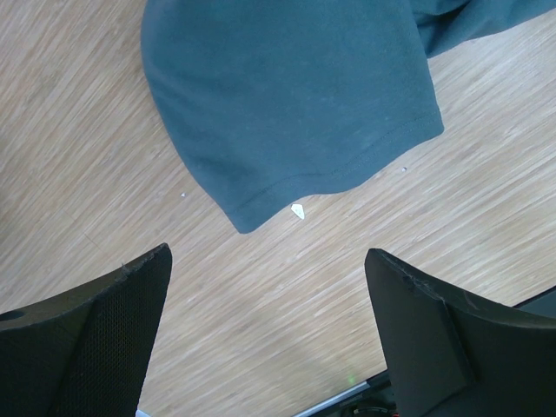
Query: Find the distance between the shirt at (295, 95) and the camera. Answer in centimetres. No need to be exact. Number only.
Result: 22
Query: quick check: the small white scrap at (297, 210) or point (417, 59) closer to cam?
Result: point (417, 59)
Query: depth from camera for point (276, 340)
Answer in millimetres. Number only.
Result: 369
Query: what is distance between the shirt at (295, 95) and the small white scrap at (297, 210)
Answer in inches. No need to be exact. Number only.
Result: 4
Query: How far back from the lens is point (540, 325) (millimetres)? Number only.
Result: 61
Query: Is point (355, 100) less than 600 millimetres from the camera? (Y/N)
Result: Y
